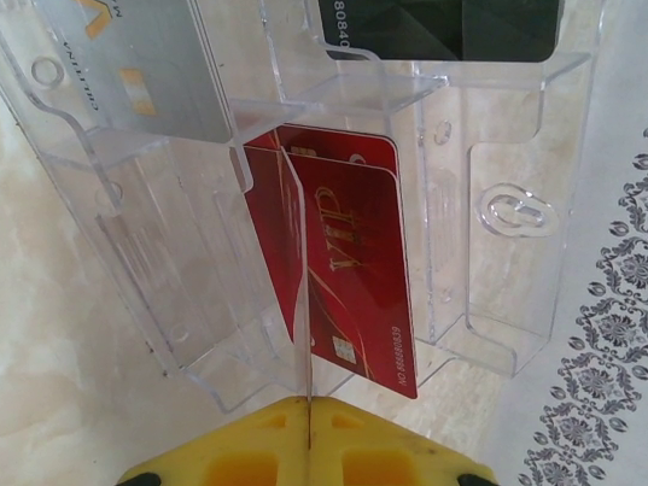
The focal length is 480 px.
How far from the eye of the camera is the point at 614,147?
0.408m

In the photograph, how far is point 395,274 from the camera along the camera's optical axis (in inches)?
4.93

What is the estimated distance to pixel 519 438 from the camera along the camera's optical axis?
0.518m

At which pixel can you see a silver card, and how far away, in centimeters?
(127, 33), 10.0 centimeters

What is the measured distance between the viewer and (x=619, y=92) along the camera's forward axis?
0.394 meters

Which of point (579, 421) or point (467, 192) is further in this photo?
point (579, 421)

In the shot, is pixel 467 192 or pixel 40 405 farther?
pixel 467 192

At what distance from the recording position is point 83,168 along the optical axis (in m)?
0.132

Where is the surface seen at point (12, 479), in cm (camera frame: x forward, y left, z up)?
(14.9, 10.1, -7.7)

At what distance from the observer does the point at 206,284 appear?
0.583 ft

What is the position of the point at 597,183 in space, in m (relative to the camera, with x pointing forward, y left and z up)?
(0.421, -0.240, 0.052)

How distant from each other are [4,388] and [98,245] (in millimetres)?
51

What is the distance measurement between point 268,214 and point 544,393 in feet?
1.491

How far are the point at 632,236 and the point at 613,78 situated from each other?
0.134 meters

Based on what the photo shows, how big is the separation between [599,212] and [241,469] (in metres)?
0.443

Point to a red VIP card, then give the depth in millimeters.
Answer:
(355,274), 134 millimeters

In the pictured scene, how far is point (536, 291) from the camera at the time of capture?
0.452 metres

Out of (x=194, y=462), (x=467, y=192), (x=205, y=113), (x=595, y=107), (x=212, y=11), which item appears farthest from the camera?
(x=595, y=107)

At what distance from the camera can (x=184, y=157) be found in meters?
0.153
